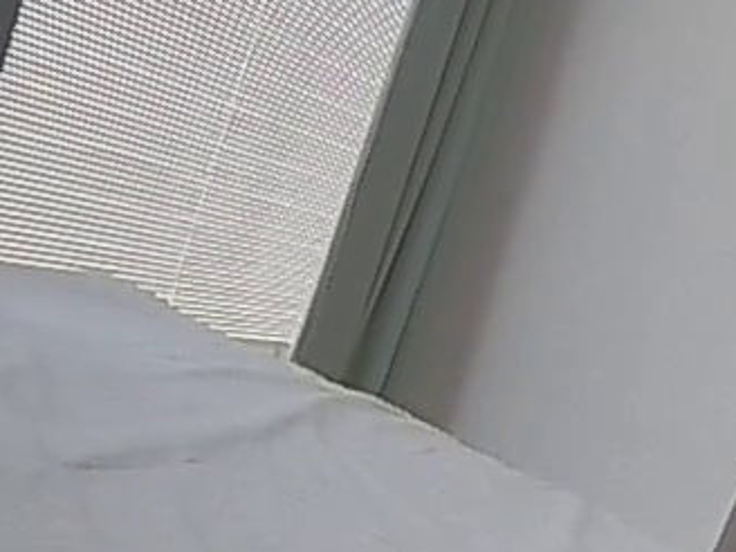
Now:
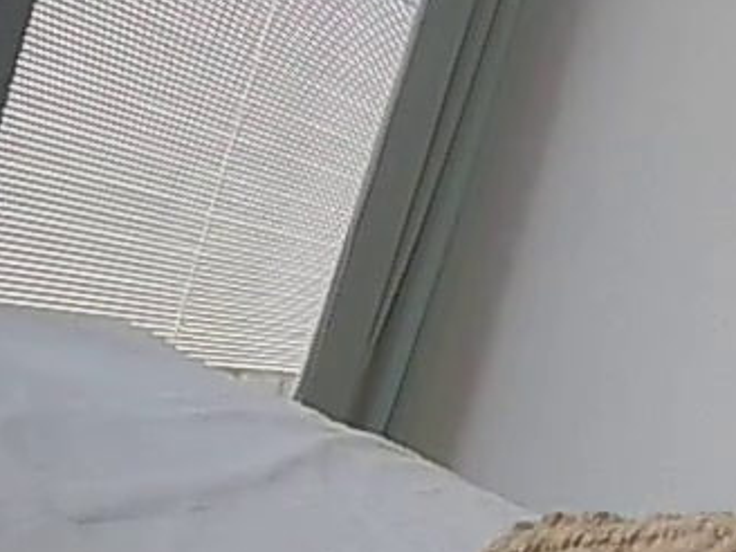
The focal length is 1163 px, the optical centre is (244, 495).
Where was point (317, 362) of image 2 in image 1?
[313, 326]
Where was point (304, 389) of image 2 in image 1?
[300, 351]
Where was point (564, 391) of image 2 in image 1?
[559, 365]
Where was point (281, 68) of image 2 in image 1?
[281, 36]
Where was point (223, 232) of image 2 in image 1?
[220, 199]
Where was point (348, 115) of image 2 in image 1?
[348, 85]
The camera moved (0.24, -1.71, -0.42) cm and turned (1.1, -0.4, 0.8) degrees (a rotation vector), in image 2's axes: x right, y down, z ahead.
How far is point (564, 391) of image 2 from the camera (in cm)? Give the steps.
In image 1: (559, 365)
Lens distortion: small
Corrected for the turn = (559, 365) rotated by (-1.1, 0.4, -0.8) degrees = (565, 383)
Disparity in y = 383 - 391 = -8 px, too small to triangulate
Depth by eye ≈ 219.5 cm
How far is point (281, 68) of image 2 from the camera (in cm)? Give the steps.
In image 1: (281, 36)
Lens distortion: too large to triangulate
Depth by eye ≈ 199.9 cm
